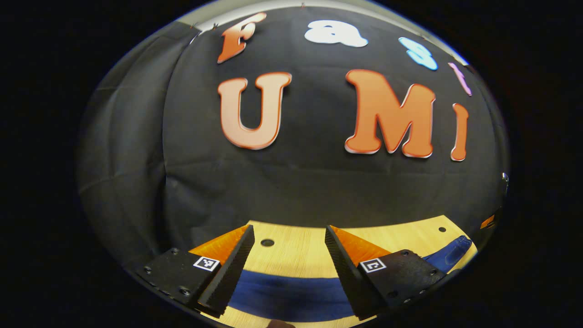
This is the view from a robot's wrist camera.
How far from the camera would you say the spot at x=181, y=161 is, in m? 0.516 m
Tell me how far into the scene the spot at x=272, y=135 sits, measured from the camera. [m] 0.458 m
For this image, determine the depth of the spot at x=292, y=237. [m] 0.567 m
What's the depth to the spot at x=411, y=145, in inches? 14.4 in
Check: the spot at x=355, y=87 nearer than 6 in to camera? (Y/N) N
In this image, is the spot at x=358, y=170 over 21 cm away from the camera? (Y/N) Y
